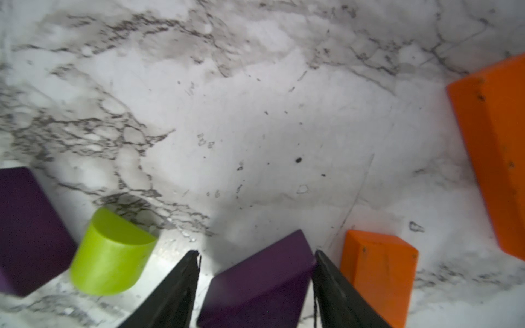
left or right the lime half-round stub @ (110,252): left
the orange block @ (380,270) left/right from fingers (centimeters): 5.9 to the right
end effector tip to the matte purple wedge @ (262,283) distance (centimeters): 1.2
